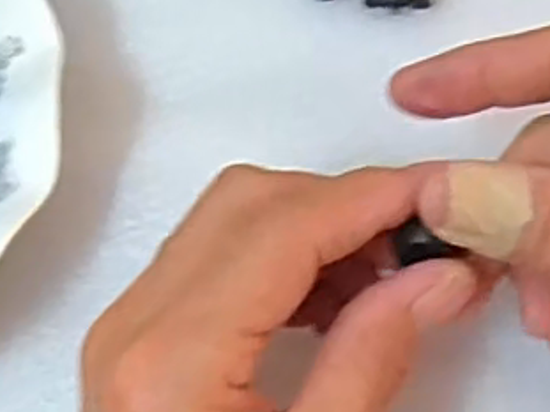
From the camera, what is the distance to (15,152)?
0.292 metres

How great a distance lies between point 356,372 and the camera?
0.224m

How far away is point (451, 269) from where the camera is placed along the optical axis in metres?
0.233

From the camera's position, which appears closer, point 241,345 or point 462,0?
point 241,345

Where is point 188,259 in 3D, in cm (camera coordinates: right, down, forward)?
(-2.0, 1.2, 22.8)

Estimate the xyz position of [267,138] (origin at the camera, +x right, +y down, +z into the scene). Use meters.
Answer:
(-0.002, -0.022, 0.318)

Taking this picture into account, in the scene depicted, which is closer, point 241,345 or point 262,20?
point 241,345

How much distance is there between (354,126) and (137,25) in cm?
8.2

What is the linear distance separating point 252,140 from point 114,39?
0.194 ft

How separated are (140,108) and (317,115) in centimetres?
5.7

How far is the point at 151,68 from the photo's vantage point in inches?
12.81

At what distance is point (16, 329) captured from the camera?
0.949 feet

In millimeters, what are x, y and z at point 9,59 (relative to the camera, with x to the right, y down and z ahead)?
(-83, -46, 309)

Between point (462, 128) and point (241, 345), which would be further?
point (462, 128)

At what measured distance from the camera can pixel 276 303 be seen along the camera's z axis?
213mm

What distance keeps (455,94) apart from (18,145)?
0.129 m

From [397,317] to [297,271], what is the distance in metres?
0.030

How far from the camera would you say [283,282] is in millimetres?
213

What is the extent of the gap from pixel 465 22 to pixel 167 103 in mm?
102

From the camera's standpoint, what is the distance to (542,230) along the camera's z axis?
0.715ft

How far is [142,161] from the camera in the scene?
1.018 ft
